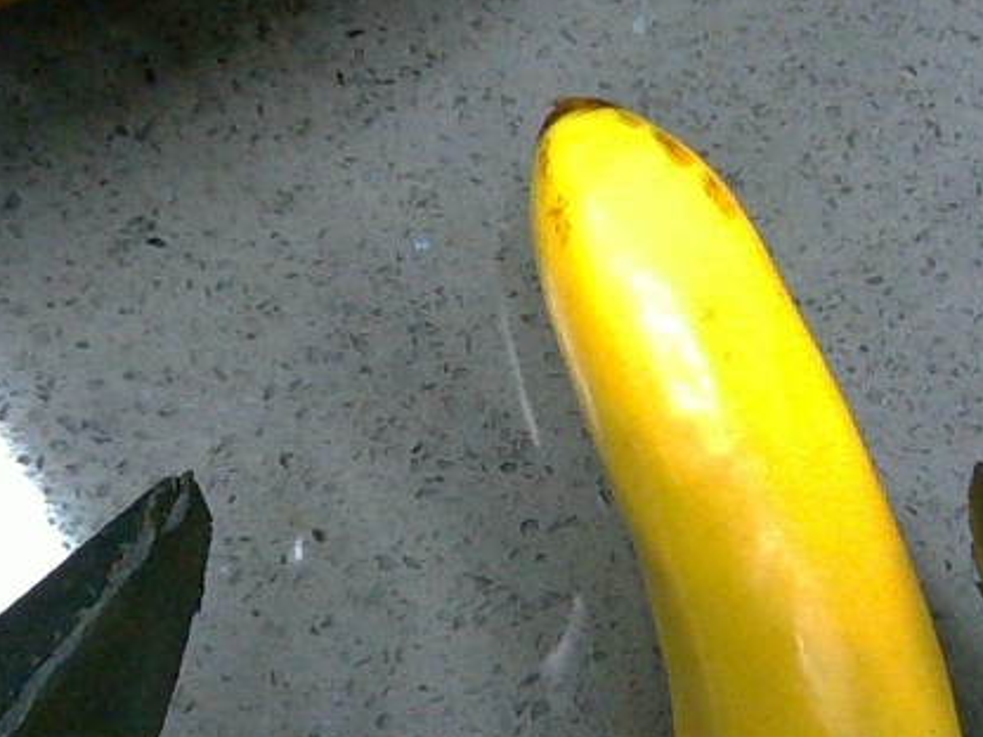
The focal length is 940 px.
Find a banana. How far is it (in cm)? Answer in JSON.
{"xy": [816, 724], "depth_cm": 11.8}
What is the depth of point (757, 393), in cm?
13.0
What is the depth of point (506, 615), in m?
0.154
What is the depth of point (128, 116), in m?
0.167
